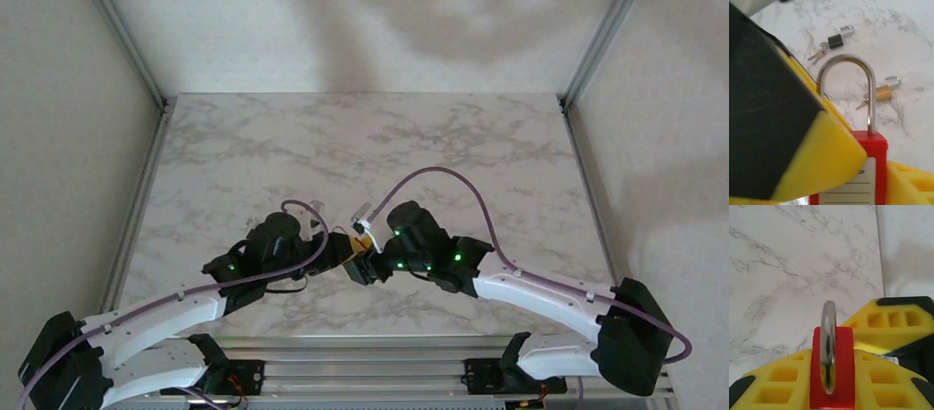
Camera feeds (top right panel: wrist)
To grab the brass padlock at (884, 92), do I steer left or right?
right
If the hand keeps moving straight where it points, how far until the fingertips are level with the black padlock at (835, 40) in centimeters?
29.4
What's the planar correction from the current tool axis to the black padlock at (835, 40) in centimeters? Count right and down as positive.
[0.5, -4.6]
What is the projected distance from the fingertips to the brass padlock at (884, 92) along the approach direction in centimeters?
18.0
